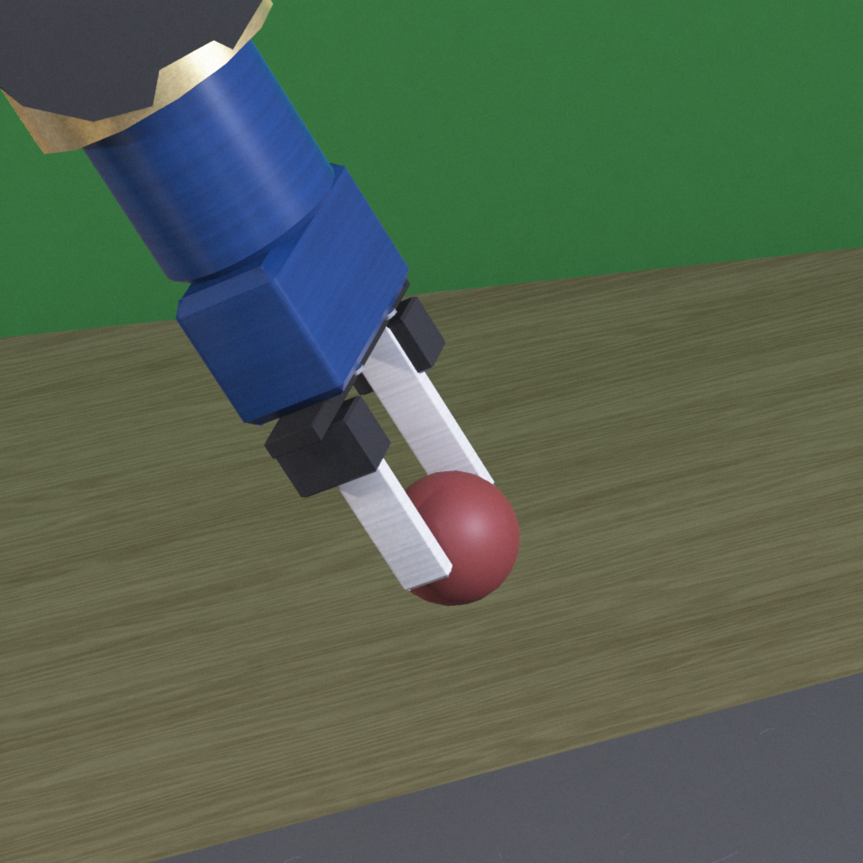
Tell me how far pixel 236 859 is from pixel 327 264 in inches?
17.73

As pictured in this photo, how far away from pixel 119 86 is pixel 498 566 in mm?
204

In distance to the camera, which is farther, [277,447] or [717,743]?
[717,743]

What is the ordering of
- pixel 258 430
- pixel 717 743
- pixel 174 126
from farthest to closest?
pixel 258 430 → pixel 717 743 → pixel 174 126

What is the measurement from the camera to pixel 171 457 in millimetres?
3646

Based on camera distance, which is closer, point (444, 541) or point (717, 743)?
point (444, 541)

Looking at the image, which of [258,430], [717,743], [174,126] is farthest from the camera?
[258,430]

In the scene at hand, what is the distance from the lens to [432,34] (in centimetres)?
379.7

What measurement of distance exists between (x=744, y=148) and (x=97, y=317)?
65.2 cm

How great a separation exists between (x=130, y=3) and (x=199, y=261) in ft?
0.296

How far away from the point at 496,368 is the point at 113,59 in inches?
104.01

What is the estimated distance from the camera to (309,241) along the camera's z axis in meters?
1.213

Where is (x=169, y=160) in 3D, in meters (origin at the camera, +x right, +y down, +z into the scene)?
(-0.077, -0.080, 1.185)

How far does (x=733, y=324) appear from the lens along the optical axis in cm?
386.4

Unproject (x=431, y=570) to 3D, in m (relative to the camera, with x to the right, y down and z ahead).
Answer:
(0.000, 0.043, 1.242)

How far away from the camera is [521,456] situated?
3.642 m

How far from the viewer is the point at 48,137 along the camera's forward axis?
118.6 centimetres

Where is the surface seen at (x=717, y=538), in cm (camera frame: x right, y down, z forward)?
(25.1, 9.4, 351.1)

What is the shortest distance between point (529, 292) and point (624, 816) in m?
2.317

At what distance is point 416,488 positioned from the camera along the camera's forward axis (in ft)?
4.129

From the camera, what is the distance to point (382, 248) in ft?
4.098

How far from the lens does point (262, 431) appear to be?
145.21 inches

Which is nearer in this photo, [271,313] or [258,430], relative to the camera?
[271,313]
